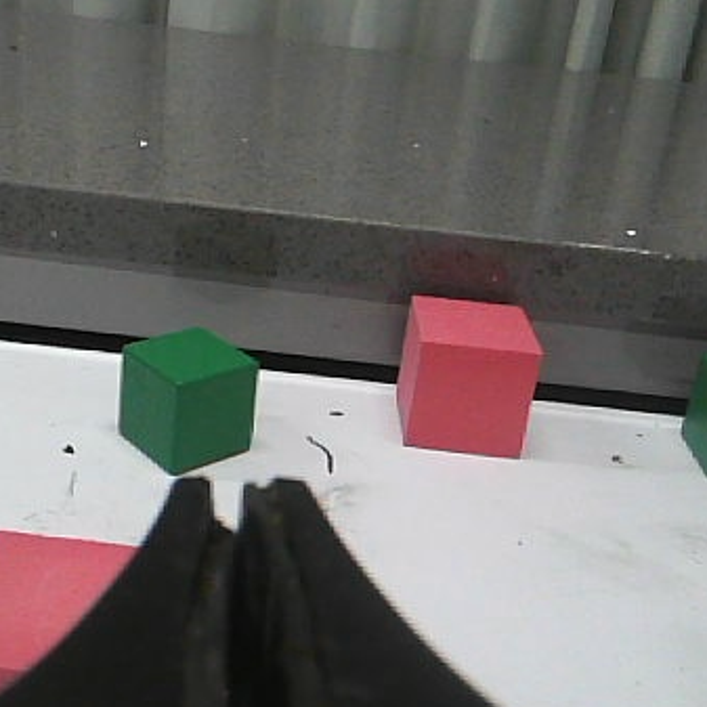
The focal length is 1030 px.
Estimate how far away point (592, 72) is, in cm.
109.8
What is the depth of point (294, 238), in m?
0.56
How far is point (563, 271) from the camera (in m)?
0.56
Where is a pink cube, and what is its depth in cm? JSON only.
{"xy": [470, 353], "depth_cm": 50.1}
